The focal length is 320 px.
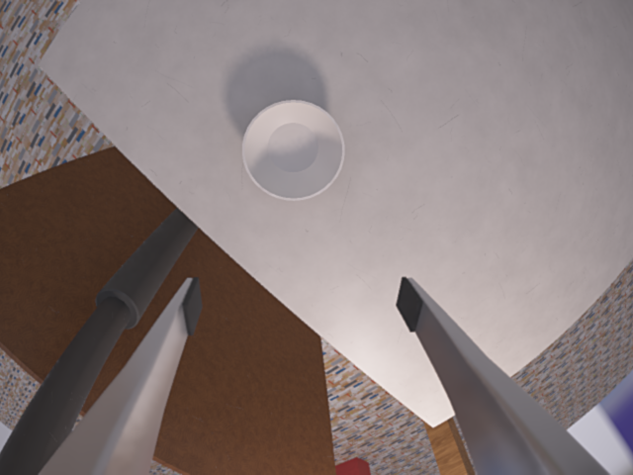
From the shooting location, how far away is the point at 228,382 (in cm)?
73.7

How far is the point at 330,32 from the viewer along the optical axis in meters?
0.36

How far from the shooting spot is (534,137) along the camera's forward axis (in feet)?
1.42

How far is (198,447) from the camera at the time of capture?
52.0 centimetres

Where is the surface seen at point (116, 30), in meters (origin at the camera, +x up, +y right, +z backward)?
(0.293, -0.268, -0.319)

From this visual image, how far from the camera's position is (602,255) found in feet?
1.81

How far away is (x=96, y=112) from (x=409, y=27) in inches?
18.02

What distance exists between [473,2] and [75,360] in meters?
0.74

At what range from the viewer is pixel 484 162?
1.461 ft

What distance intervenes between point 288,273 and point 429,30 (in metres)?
0.42

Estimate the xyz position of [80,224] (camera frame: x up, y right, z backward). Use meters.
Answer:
(0.033, -0.575, -0.637)

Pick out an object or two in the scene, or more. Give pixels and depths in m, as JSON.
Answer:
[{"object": "bowl", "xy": [293, 149], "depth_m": 0.413}]

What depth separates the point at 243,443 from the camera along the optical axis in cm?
62.4

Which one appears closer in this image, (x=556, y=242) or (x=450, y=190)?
(x=450, y=190)

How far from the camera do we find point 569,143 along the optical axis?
44.1 cm

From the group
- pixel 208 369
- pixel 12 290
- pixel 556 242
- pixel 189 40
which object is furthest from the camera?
pixel 208 369

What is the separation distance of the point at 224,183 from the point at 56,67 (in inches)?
13.11

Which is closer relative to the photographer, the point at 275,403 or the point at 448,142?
the point at 448,142
